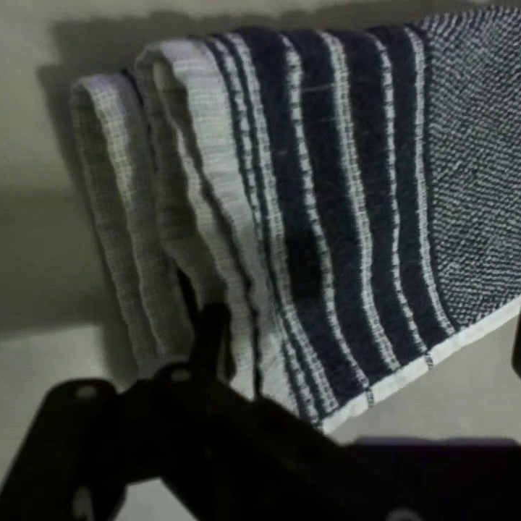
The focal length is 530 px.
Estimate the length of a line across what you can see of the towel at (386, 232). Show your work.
True span ≈ 13.6 cm
Opposite edges: (370, 28), (400, 389)
Span in the image = √((400 - 370)² + (389 - 28)²) = 362 px
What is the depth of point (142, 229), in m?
0.164
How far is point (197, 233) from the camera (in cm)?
16.1
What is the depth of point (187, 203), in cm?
16.2
